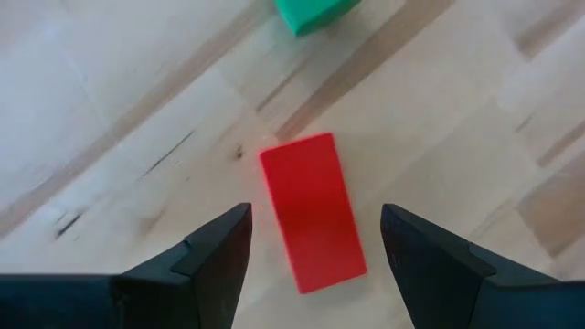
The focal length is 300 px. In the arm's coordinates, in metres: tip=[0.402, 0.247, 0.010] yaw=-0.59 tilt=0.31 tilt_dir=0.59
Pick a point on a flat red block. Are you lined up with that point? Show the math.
Flat red block: pixel (313, 212)
Where the gripper would land: (316, 213)
Offset right in the picture ~ -0.001 m
Offset up in the picture ~ 0.000 m
Picture right, in the arm's axes = (cos(yaw), sin(yaw)) = (cos(-0.59), sin(-0.59)) = (0.831, -0.556)
Picture up, in the arm's axes = (-sin(yaw), cos(yaw)) = (0.556, 0.831)
Move = offset right * picture right + offset up * picture up = -0.001 * (0.831, -0.556) + 0.000 * (0.556, 0.831) = (-0.001, 0.001) m
Target = tip + move = (0.402, 0.247) + (-0.001, 0.001) = (0.401, 0.248) m
Distance to move = sqrt((-0.001)**2 + 0.001**2) = 0.001 m
Lined up (within 0.02 m)? 0.001 < 0.02, so yes
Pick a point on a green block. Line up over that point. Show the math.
Green block: pixel (311, 14)
Where the gripper would land: (316, 213)
Offset right in the picture ~ -0.004 m
Offset up in the picture ~ 0.073 m
Picture right, in the arm's axes = (cos(yaw), sin(yaw)) = (cos(-0.59), sin(-0.59)) = (0.831, -0.556)
Picture up, in the arm's axes = (-sin(yaw), cos(yaw)) = (0.556, 0.831)
Move = offset right * picture right + offset up * picture up = -0.004 * (0.831, -0.556) + 0.073 * (0.556, 0.831) = (0.037, 0.063) m
Target = tip + move = (0.402, 0.247) + (0.037, 0.063) = (0.439, 0.310) m
Distance to move = sqrt(0.037**2 + 0.063**2) = 0.073 m
Lined up before the move (within 0.02 m)? 0.073 >= 0.02, so no
